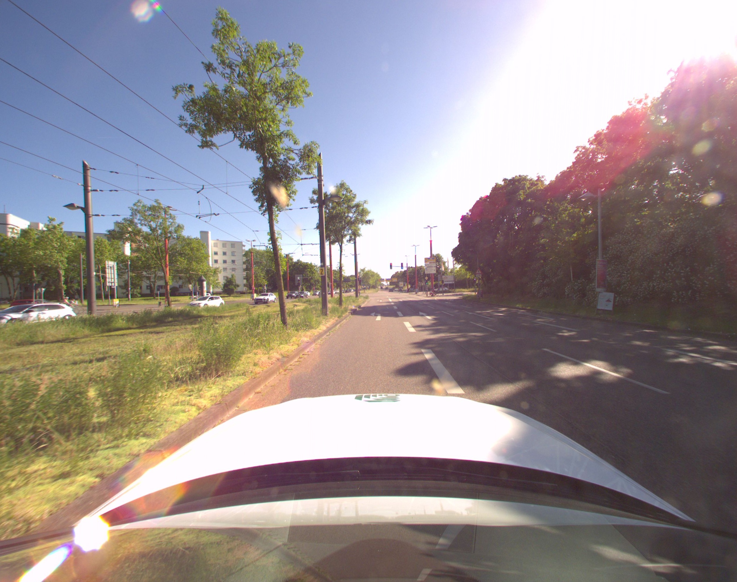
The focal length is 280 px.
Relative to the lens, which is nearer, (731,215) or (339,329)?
(339,329)

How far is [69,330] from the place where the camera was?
9.45 metres

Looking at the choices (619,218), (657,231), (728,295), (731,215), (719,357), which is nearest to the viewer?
(719,357)

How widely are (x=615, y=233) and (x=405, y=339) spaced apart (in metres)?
20.7

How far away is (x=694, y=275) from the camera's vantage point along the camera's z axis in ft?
44.1

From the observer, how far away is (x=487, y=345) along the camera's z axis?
738 centimetres

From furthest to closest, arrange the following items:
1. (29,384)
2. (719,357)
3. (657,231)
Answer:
(657,231), (719,357), (29,384)

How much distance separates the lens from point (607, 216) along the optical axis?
18537 millimetres

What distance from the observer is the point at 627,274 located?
1580 cm

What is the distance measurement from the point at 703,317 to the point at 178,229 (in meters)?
28.7

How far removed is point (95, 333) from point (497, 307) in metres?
23.3

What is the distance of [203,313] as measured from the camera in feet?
56.6

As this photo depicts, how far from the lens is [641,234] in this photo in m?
16.5

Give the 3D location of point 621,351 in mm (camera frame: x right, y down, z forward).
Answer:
(5918, 1464, 6588)

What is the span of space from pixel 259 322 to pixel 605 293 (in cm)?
1585

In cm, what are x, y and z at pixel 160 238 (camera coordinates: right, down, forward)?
(-1519, -357, 1964)

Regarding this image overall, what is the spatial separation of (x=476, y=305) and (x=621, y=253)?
33.7 ft

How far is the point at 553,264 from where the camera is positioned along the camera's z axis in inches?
803

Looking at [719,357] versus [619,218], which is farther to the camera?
[619,218]

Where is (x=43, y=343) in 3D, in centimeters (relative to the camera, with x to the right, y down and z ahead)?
(-940, 152, 784)

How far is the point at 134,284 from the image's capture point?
7366 cm

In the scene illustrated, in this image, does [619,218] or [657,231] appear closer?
[657,231]

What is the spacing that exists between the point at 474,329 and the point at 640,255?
12.6 m
